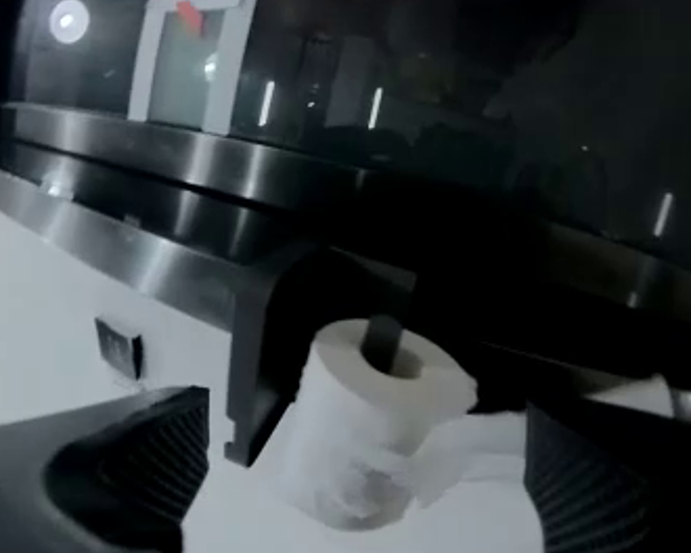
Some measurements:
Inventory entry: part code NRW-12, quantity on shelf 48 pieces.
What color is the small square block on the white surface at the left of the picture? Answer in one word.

Black

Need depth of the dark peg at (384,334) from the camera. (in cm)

Approx. 19.7 cm

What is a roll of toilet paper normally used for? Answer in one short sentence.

It is normally used for wiping and personal hygiene in the bathroom.

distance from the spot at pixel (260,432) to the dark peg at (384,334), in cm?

Approx. 13.6 cm

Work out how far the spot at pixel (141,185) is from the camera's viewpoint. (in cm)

Approx. 51.1 cm

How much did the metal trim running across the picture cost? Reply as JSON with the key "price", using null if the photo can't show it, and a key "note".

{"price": null, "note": "The photo does not show what the metal trim cost."}

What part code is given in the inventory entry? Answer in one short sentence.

The part code in the entry is NRW-12.

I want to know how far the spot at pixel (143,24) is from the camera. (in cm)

Approx. 44.0 cm

